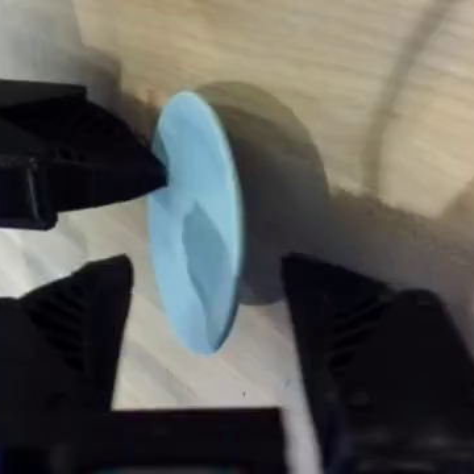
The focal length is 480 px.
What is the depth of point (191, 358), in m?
0.302
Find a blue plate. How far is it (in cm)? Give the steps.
Location: (195, 215)
Endpoints: (195, 94), (195, 352)
Apparent size = 352 - 94 = 258 px
Real size ≈ 10.8 cm
Distance = focal length × real size / apparent size = 480 × 10.8 / 258 = 20.1 cm
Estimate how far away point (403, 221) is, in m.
0.176
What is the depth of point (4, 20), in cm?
30.9
